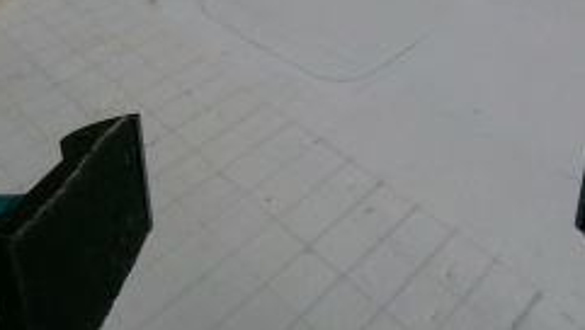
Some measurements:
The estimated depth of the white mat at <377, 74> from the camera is 29.4 cm.
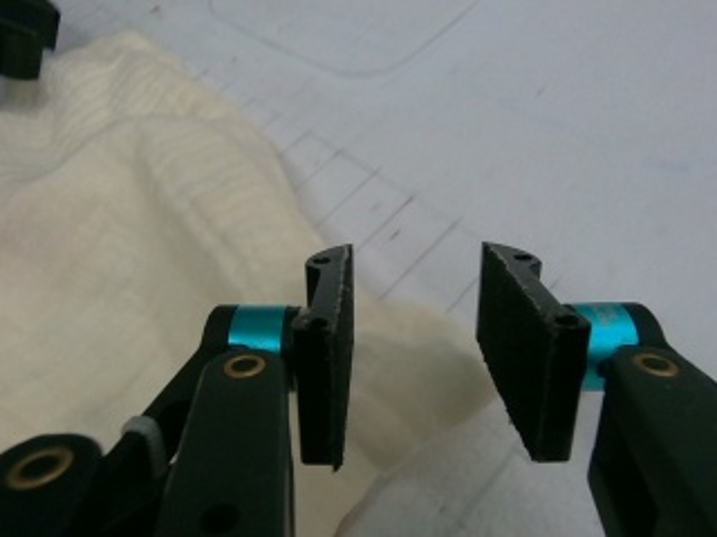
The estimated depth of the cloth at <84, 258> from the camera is 18.7 cm.
